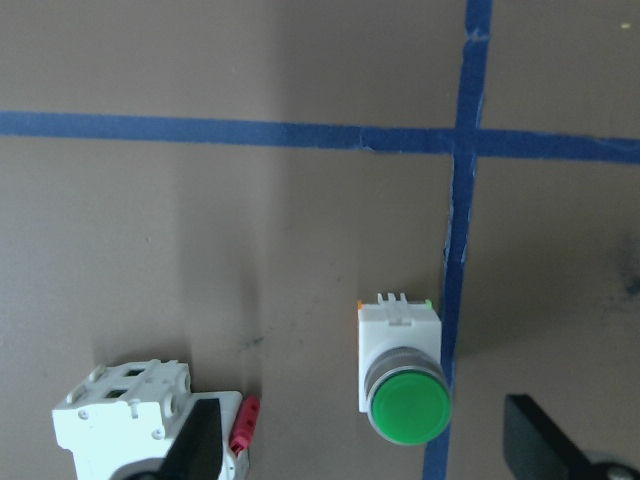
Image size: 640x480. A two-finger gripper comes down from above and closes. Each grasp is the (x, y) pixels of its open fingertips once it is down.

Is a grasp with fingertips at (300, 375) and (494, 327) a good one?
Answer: Yes

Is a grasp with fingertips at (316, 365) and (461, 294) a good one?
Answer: Yes

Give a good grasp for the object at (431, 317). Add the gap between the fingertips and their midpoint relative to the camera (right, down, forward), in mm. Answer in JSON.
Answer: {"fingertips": [[330, 353], [460, 356]], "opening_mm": 51, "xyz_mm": [27, 46, 180]}

